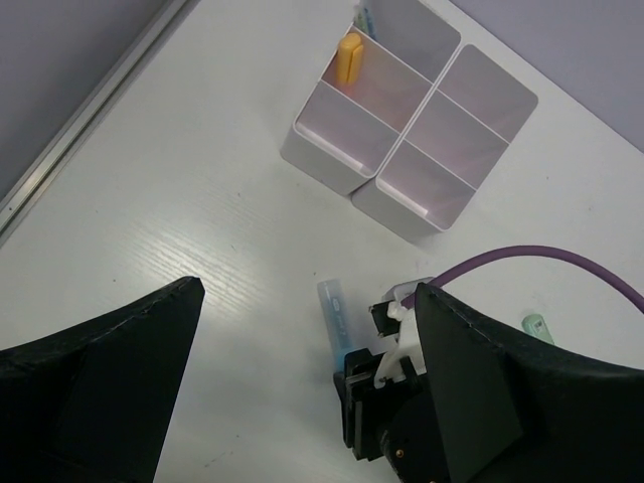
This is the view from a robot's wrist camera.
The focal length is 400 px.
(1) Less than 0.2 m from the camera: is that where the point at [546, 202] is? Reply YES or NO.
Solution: NO.
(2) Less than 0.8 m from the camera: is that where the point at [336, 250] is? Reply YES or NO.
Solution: YES.
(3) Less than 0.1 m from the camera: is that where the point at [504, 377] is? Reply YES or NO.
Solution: YES.
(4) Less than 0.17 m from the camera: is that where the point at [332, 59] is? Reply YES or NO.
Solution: NO.
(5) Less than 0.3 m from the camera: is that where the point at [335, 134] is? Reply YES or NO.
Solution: NO.
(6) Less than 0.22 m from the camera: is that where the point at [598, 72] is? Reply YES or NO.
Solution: NO.
